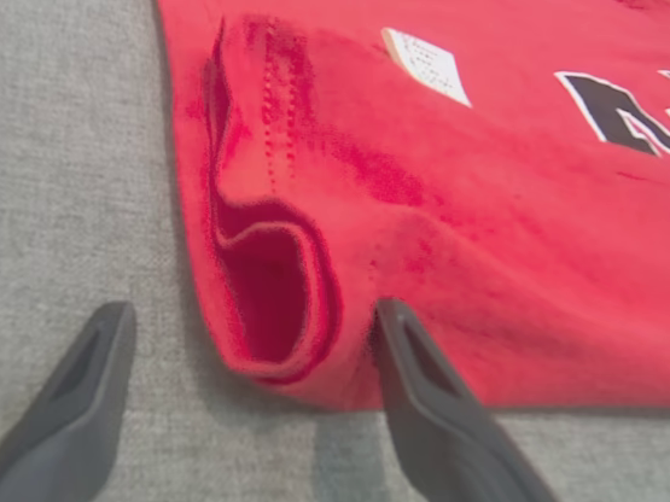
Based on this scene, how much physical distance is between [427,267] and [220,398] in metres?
0.049

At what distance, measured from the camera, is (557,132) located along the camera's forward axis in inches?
7.48

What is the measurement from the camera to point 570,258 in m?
0.153

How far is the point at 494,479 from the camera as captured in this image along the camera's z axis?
70 millimetres

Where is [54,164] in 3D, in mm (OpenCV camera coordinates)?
(-52, -16, 105)

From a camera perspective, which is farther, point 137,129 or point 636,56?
point 636,56

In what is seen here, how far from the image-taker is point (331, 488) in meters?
0.095

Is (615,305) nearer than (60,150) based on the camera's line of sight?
No

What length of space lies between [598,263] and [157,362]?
0.374ft

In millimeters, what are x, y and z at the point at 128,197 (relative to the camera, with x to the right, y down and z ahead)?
(-39, -10, 108)

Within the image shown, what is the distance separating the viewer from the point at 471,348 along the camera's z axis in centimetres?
12.3

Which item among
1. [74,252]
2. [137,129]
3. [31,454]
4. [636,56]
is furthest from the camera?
[636,56]

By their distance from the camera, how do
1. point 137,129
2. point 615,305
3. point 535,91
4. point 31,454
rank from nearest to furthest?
point 31,454
point 137,129
point 615,305
point 535,91

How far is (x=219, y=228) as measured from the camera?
110 millimetres

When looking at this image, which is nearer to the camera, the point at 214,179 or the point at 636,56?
the point at 214,179

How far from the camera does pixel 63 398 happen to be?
0.074m

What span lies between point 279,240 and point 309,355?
2.1 cm

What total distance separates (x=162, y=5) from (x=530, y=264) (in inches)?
4.29

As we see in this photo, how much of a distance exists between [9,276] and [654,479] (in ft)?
0.436

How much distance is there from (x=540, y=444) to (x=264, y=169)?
78 mm

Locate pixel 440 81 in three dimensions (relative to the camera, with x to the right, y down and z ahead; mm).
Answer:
(30, -50, 183)

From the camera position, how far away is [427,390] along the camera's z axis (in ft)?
0.274

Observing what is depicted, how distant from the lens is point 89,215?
0.103 m
